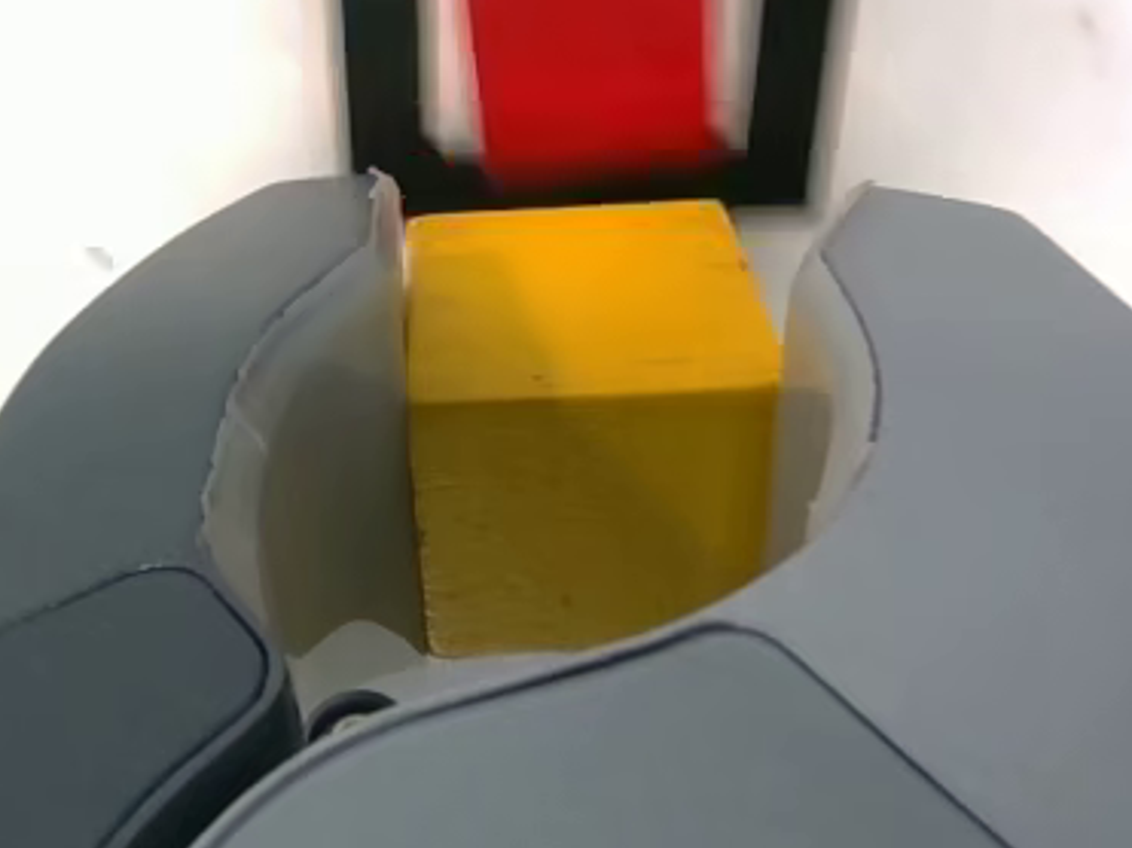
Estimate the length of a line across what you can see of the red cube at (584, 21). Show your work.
True size ≈ 3.8 cm
Edges: (470, 35), (715, 7)
Apparent size = √((715 - 470)² + (35 - 7)²) = 247 px
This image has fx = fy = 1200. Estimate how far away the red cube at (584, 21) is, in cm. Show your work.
Distance from the camera = focal length × true size / apparent size = 1200 × 3.8 / 247 = 18.5 cm
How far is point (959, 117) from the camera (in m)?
0.234
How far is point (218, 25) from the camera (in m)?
0.227
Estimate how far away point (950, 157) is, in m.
0.238
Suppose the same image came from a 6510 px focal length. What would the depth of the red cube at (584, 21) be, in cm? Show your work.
Distance from the camera = focal length × true size / apparent size = 6510 × 3.8 / 247 = 100.2 cm
